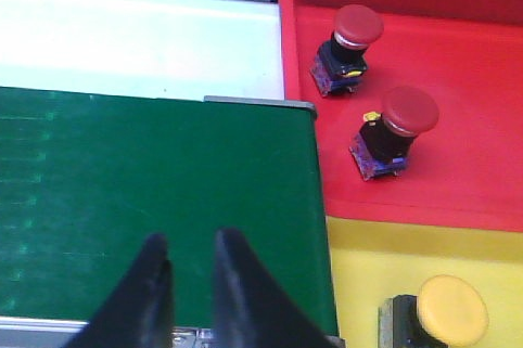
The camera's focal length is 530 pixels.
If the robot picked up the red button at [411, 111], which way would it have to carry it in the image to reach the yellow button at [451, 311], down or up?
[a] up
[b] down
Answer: b
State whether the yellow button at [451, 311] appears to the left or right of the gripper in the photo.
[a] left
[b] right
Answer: b
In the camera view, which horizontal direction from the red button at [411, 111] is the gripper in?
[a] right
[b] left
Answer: b
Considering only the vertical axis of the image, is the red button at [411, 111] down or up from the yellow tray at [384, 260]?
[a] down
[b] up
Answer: b
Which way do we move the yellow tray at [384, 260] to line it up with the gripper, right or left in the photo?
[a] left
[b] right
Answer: a
